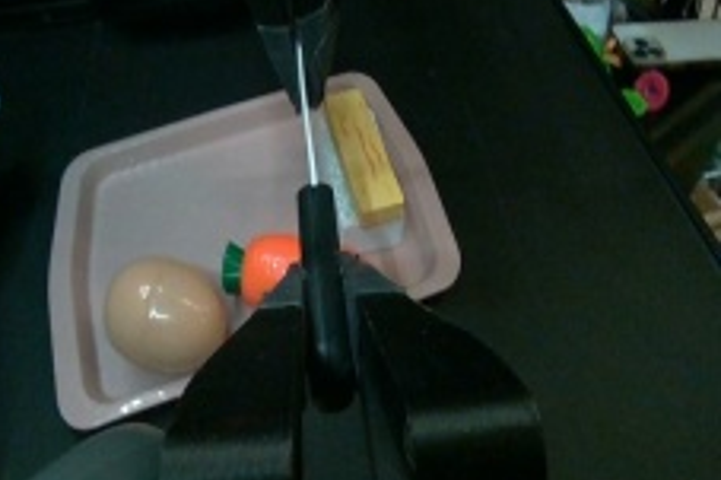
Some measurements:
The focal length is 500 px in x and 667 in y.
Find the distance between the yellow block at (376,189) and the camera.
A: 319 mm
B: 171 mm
A
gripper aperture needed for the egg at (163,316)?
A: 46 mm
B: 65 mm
B
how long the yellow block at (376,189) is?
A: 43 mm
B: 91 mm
B
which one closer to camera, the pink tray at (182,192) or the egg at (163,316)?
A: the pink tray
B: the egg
B
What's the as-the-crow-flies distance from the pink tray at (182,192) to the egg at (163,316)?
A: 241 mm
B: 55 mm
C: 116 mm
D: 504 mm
C
